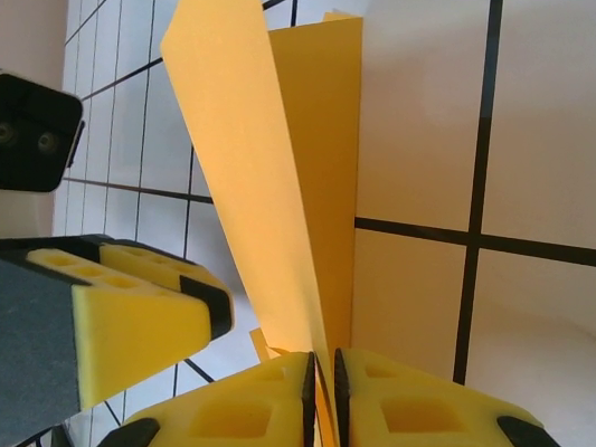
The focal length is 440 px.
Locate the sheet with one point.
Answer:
(294, 162)

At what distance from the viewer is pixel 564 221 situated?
10.5 centimetres

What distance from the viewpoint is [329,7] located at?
0.177 meters

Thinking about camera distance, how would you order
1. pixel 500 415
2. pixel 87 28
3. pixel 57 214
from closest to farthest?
pixel 500 415 < pixel 87 28 < pixel 57 214

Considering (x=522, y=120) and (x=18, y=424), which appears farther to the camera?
(x=18, y=424)

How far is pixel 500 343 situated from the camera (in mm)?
117

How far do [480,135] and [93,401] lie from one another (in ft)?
0.436

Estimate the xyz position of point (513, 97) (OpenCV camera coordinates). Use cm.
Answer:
(5.8, -3.4, 11.5)

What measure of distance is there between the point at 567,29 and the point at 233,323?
0.138 meters

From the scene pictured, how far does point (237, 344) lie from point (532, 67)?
0.181 meters

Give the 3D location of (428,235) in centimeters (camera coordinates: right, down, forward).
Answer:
(4.1, 0.4, 13.6)

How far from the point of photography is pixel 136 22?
385 mm

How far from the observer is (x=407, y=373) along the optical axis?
0.077 m

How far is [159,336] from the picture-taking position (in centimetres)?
13.7

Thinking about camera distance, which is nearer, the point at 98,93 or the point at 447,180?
the point at 447,180

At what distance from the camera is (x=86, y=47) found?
54.8 centimetres

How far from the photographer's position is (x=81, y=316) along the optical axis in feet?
0.416

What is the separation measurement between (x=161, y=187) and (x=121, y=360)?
0.207 m
